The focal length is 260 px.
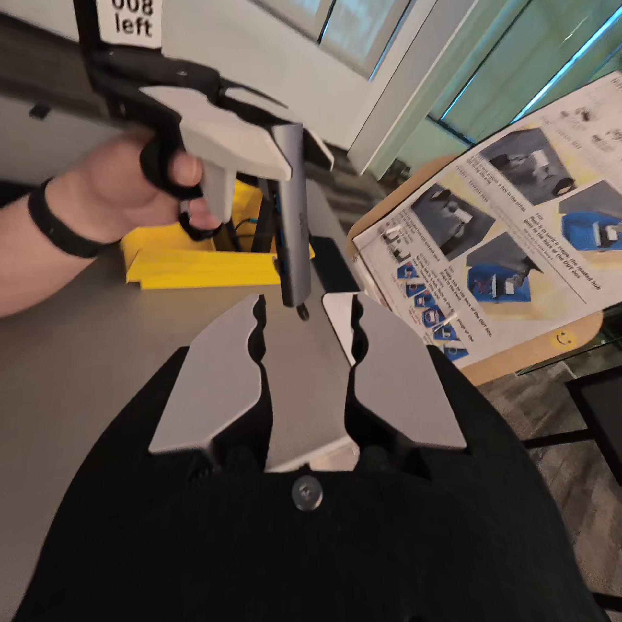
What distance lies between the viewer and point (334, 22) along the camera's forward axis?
2333 millimetres

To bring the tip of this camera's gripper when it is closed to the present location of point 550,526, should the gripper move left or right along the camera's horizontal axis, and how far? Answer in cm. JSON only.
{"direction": "right", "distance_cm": 4.6}

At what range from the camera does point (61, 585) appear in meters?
0.042

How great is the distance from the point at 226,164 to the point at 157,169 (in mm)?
50

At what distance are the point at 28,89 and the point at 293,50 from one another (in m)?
1.997

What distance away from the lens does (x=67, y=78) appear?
1661mm

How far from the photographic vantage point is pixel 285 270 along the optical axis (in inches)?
6.72

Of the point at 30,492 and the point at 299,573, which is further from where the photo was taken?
the point at 30,492

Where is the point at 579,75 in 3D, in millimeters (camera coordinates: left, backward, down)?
(-4006, -3890, -3504)

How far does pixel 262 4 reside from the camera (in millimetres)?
2065

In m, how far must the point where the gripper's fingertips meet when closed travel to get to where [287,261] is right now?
0.036

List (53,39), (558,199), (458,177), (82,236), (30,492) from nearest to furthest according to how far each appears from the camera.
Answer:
1. (82,236)
2. (30,492)
3. (558,199)
4. (458,177)
5. (53,39)

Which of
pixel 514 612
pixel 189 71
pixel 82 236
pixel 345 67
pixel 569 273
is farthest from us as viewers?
pixel 345 67

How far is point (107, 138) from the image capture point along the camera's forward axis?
539 millimetres

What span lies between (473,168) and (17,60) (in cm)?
262.2

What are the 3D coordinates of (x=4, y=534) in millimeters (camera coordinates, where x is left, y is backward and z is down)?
(269, -229, 196)

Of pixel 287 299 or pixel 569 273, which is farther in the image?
pixel 569 273

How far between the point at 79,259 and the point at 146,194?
12.1cm

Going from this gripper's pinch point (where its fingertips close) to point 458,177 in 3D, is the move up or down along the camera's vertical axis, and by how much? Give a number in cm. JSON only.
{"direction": "up", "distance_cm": 20.1}

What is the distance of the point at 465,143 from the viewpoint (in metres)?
4.138

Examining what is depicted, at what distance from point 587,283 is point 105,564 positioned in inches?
17.91

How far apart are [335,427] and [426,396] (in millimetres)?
400

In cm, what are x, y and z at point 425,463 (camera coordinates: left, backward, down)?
(-2.6, -5.8, 3.4)

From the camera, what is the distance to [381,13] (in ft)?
7.881

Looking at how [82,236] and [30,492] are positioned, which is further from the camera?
[30,492]

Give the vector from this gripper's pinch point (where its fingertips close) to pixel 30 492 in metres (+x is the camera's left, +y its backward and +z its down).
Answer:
(0.266, -0.103, 0.180)

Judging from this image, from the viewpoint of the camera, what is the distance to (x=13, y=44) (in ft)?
5.236
